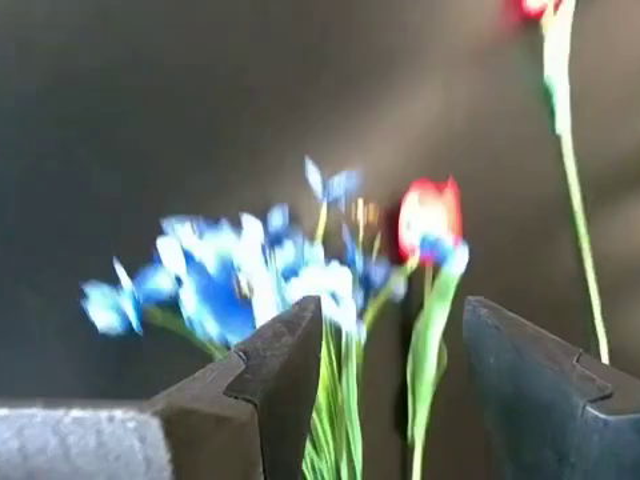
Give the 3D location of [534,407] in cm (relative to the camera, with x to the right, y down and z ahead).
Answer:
(3.7, 2.9, 7.0)

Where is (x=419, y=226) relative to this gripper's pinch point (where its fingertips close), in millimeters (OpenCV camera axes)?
(37, -28, 136)

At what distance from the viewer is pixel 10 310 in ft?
0.639

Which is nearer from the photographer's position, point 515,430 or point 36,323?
point 515,430

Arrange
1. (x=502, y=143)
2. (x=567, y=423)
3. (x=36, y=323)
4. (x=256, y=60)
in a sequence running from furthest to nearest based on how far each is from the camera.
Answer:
1. (x=502, y=143)
2. (x=256, y=60)
3. (x=36, y=323)
4. (x=567, y=423)

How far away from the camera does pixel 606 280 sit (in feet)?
1.072

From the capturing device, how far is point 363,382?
0.244 m

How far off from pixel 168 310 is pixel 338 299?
0.289ft

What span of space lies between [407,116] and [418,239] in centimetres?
8.9

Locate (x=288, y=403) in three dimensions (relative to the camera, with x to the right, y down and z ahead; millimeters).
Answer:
(-5, 27, 72)

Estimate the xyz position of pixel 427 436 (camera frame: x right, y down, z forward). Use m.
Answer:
(0.064, 0.118, 0.251)

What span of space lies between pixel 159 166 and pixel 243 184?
4.2 cm

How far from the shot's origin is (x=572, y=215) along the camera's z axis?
32.4cm

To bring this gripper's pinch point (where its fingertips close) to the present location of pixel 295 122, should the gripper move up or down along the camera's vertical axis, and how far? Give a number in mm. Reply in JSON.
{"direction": "up", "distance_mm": 88}

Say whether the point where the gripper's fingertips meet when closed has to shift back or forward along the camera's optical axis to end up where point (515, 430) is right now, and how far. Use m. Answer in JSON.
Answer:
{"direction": "back", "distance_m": 0.031}

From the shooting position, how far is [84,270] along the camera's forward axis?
206 millimetres

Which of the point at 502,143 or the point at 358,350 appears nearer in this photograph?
the point at 358,350

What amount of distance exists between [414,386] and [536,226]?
0.156m

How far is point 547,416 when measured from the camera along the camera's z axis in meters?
0.066

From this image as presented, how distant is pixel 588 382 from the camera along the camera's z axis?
6.0 cm

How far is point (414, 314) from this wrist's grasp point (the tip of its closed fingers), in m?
0.159

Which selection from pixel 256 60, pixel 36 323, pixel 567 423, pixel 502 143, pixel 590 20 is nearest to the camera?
pixel 567 423

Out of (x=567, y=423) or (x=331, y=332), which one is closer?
(x=567, y=423)

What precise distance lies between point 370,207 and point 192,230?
0.337 ft

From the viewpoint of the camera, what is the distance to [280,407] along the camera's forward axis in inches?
2.67

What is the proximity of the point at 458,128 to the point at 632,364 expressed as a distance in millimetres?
239

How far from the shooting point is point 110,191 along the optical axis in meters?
0.215
